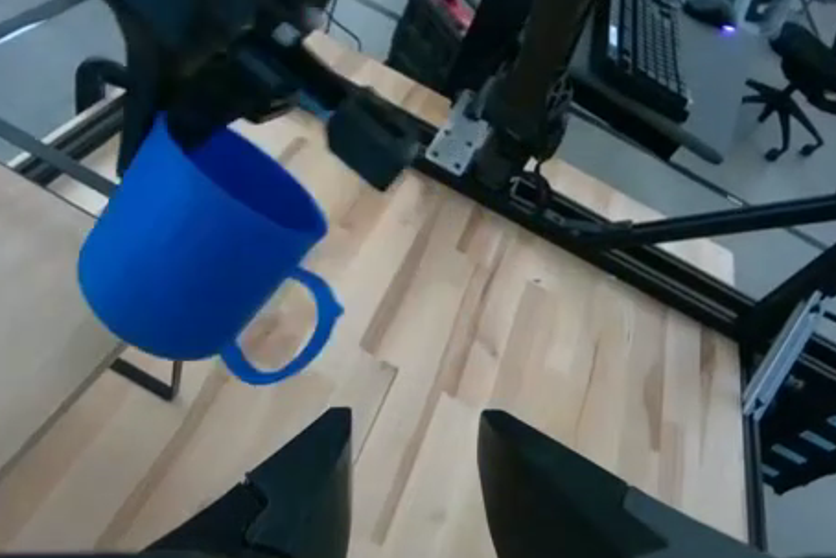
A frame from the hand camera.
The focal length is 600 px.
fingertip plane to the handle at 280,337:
15.4 inches.
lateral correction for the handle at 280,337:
Left.
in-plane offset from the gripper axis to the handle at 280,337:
Left 3.3 inches, then down 5.1 inches.
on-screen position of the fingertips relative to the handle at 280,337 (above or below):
Below.
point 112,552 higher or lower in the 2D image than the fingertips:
Lower.
